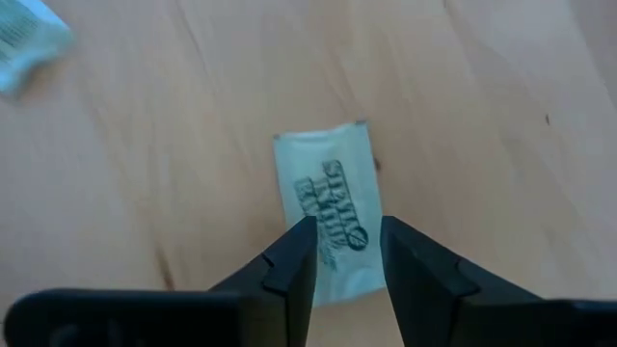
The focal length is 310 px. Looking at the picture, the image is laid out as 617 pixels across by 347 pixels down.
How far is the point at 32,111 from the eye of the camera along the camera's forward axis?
112 mm

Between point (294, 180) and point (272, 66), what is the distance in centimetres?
4.4

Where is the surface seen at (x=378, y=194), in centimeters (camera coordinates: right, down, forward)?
(2.5, 0.6, 11.7)

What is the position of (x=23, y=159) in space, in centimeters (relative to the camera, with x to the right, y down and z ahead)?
(-10.3, -0.6, 11.1)

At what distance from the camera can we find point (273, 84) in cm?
11.8

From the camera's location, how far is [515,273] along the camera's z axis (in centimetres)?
11.8

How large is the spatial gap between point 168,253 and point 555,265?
146 millimetres

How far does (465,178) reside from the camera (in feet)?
0.393

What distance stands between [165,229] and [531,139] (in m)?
0.144

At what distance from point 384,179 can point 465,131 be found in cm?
3.8

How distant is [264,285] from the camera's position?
6.0cm

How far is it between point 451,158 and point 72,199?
141 mm

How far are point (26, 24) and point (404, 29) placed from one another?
5.52 inches

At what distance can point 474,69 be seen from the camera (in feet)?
0.403

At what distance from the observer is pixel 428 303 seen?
0.220 feet

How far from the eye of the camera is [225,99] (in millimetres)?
117

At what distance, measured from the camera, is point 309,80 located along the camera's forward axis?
119mm

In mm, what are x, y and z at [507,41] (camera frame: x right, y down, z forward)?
(79, -55, 125)
